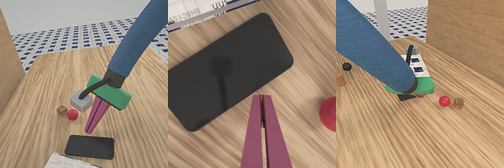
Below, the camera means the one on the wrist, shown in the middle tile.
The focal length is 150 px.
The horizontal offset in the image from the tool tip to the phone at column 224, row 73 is 4.0 cm to the left.
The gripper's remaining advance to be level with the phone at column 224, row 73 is 1.3 cm.
